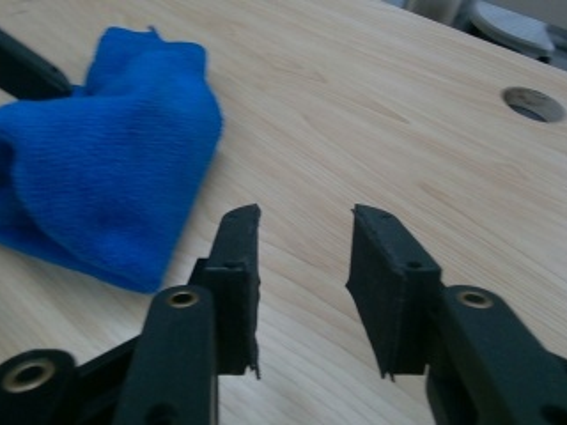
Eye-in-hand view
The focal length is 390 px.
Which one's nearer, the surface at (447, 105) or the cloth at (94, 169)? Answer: The cloth at (94, 169)
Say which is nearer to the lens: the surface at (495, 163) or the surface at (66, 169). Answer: The surface at (66, 169)
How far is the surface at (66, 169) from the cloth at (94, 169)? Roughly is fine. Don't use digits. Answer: One centimetre
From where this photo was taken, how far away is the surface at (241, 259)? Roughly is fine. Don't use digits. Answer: Eight centimetres
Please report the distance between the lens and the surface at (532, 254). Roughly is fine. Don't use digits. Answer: Twenty-one centimetres
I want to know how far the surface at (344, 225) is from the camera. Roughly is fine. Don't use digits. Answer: Twenty-one centimetres
